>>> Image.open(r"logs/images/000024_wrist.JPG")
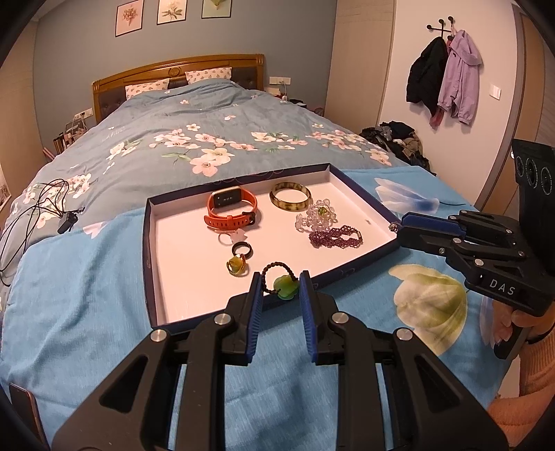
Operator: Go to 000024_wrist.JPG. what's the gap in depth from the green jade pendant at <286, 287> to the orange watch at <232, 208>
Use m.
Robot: Something like 0.167 m.
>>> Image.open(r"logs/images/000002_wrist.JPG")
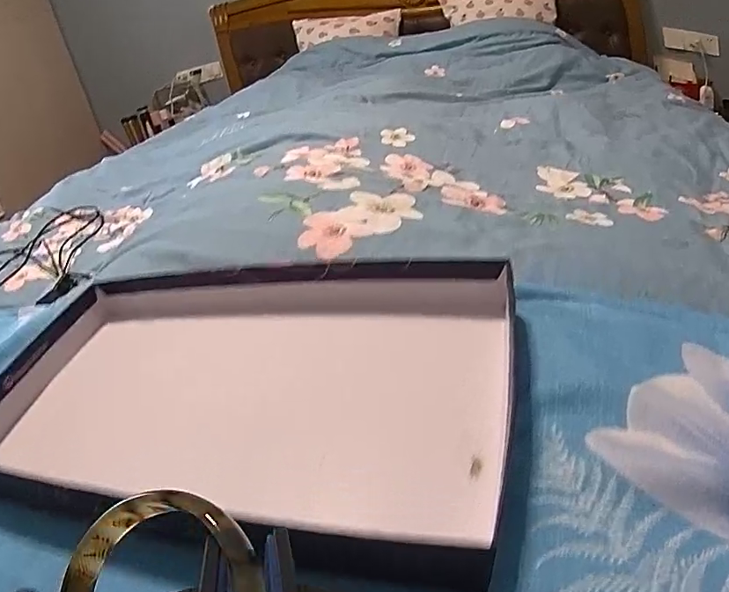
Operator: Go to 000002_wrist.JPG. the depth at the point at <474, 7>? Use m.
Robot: That's 1.777 m.
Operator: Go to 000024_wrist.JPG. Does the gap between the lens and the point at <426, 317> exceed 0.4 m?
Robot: Nope
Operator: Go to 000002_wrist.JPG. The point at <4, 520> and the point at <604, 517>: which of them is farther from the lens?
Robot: I'd go with the point at <4, 520>.
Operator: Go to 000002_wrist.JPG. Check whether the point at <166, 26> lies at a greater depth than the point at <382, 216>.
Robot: Yep
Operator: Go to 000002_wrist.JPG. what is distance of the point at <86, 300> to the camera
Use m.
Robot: About 0.366 m from the camera.
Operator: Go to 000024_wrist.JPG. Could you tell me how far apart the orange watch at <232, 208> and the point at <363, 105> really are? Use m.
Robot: Looks like 2.158 m.
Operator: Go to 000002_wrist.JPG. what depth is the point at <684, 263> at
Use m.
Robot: Close to 0.501 m.
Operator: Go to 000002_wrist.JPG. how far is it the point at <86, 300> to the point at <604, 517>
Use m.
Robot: Somewhere around 0.361 m.
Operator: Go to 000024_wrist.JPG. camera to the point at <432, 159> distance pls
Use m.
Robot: 1.323 m from the camera.
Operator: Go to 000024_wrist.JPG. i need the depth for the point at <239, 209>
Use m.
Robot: Looks like 0.287 m.
